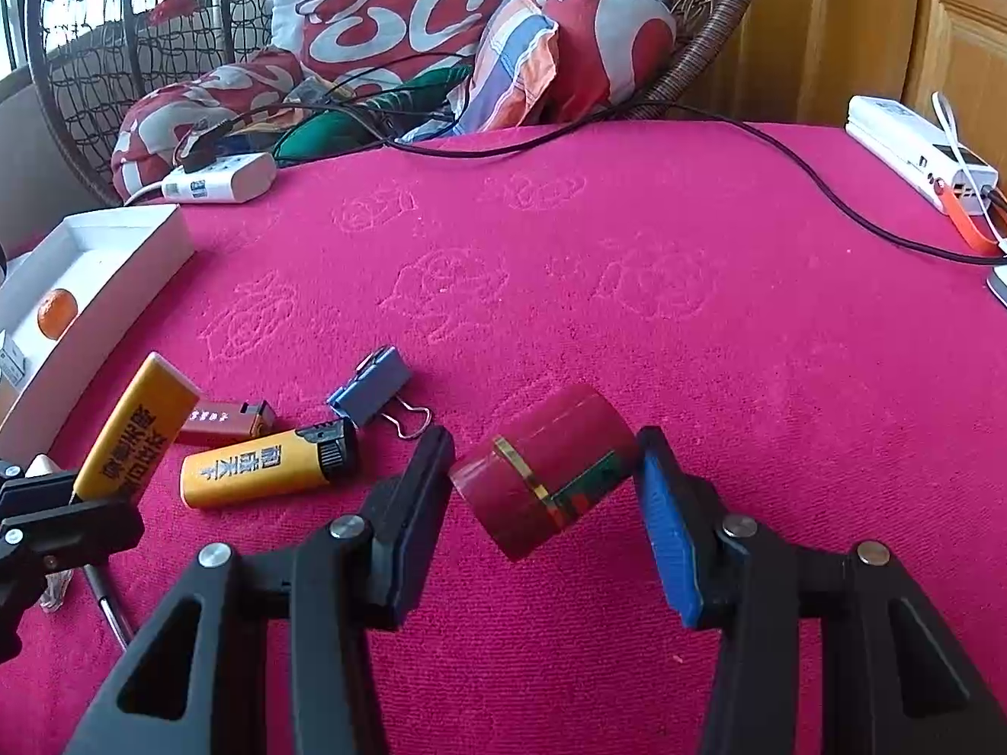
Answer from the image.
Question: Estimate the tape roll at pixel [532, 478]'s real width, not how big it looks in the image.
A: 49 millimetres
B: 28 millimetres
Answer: B: 28 millimetres

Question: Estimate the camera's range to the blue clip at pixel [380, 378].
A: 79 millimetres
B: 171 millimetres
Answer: B: 171 millimetres

